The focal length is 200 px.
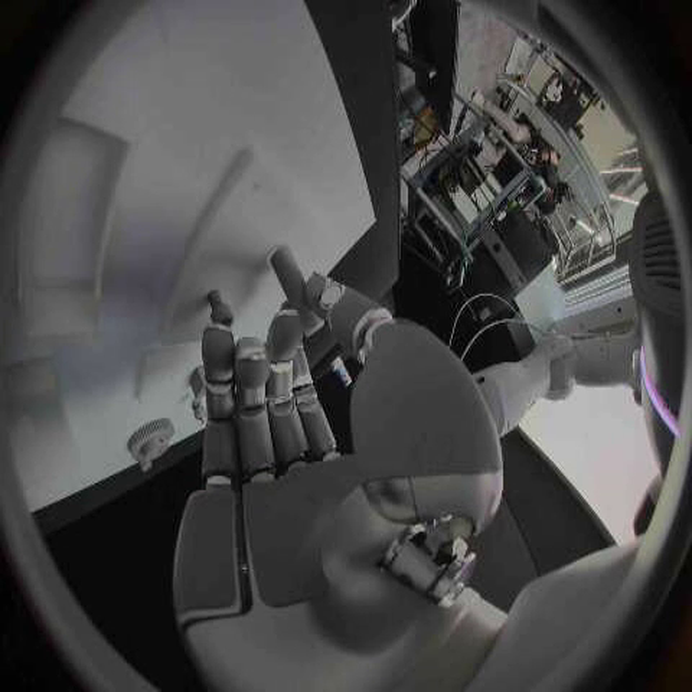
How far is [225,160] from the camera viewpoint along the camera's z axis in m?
0.061

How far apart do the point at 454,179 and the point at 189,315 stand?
4.115 feet

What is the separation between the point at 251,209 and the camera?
0.088m

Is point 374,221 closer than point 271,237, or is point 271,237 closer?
point 271,237

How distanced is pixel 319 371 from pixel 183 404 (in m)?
0.908

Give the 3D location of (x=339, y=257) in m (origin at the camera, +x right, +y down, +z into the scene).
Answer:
(-0.001, -0.081, 0.213)

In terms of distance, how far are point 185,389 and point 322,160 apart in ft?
0.691

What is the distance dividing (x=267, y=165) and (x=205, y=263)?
54 millimetres

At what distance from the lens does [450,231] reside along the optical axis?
756 millimetres

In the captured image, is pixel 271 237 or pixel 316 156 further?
pixel 271 237

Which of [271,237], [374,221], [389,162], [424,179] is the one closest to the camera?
[271,237]

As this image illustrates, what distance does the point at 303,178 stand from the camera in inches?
3.87

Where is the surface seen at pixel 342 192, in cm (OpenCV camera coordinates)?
(0.1, -9.5, 13.2)

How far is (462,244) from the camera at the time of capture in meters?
0.743

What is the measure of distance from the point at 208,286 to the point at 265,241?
4.3cm

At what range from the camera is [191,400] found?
0.192 m

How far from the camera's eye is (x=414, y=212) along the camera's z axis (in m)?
1.026

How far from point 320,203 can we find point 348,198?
3.0 centimetres

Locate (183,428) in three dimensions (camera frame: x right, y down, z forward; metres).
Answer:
(-0.237, 0.102, 0.225)

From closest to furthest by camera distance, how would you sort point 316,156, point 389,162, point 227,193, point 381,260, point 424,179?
point 227,193, point 316,156, point 389,162, point 381,260, point 424,179

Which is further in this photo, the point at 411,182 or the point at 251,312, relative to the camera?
the point at 411,182

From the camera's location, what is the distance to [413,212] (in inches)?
40.56

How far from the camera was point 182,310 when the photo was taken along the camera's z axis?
0.096 meters
